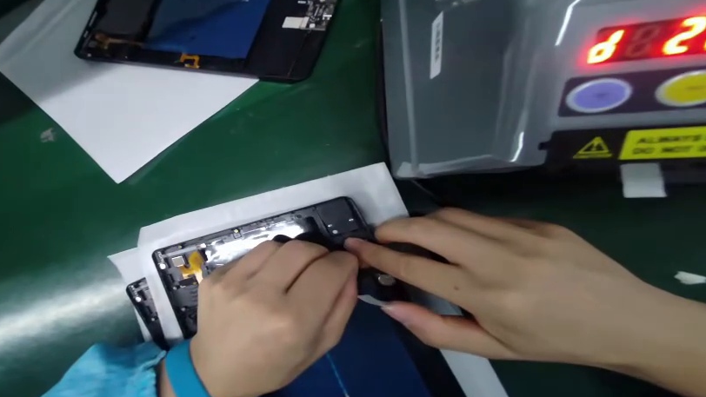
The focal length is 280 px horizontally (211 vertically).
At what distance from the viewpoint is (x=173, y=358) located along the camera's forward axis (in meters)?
0.147

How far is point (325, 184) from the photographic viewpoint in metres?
0.200

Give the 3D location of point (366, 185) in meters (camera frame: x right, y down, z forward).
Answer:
(0.007, -0.012, 0.204)

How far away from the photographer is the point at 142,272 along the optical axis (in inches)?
7.22

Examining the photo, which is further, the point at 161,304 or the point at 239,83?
the point at 239,83

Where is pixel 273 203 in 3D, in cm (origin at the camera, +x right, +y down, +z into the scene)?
(-5.5, 0.5, 19.4)

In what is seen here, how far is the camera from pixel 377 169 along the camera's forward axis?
0.204 meters

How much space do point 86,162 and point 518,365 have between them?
374mm

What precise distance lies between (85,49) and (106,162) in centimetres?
15.9

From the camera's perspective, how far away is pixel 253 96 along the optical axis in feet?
0.705

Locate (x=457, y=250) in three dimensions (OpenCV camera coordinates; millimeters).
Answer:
(46, 33, 160)

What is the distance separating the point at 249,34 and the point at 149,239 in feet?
0.796

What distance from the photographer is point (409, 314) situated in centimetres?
16.0

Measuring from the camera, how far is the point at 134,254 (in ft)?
0.604

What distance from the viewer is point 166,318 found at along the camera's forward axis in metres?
0.182

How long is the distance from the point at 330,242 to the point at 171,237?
0.120 m

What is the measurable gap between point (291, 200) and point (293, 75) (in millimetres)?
134

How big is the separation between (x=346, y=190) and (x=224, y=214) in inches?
3.52

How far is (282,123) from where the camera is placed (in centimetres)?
21.2
